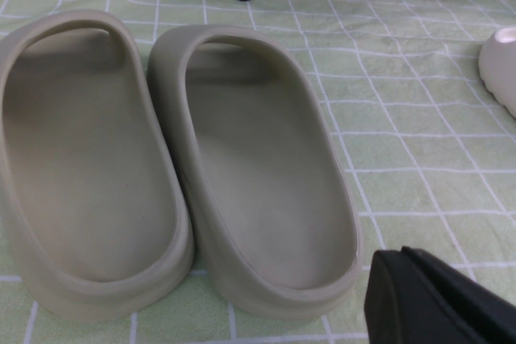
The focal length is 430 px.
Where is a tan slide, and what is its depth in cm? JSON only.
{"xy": [268, 181], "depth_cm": 26.1}
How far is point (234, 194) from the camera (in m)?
0.250
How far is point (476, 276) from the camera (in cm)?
25.2
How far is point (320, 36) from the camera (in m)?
0.432
